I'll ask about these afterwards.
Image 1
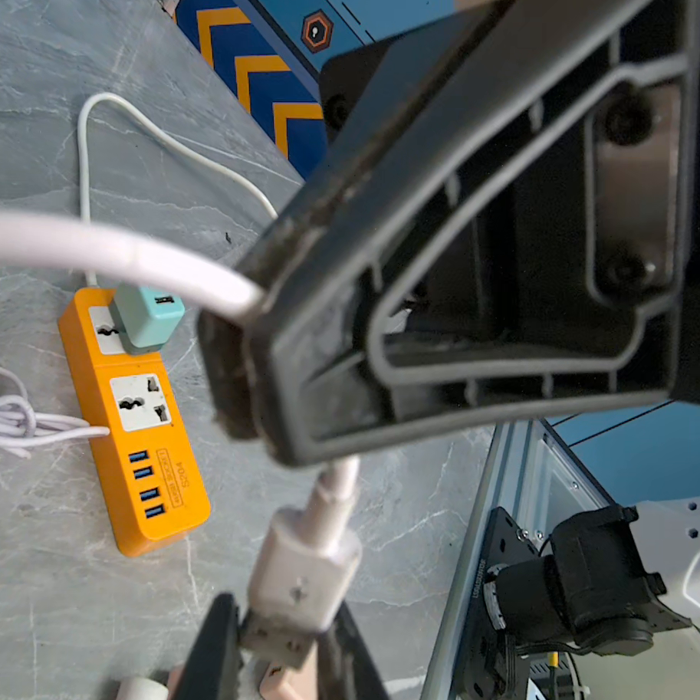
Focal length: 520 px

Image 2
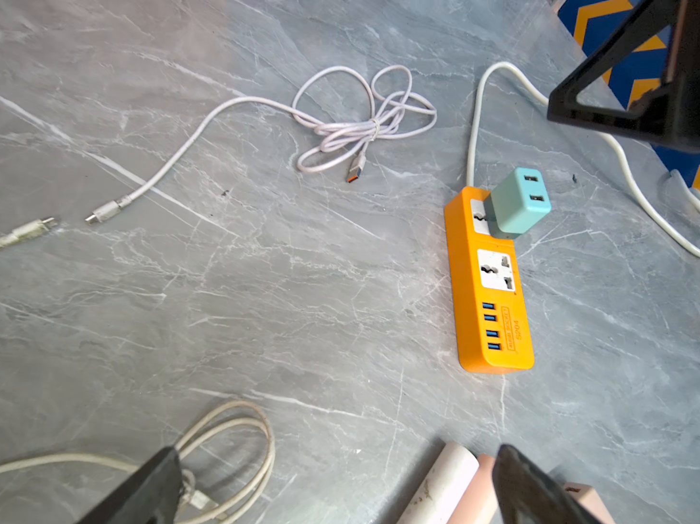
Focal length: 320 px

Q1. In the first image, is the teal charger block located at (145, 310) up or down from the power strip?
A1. Up

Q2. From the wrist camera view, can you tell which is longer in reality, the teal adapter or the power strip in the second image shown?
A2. The power strip

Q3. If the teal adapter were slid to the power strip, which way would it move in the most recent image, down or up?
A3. Down

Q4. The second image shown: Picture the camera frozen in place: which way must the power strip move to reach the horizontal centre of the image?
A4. Left

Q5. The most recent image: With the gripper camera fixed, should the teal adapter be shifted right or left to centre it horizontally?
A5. Left

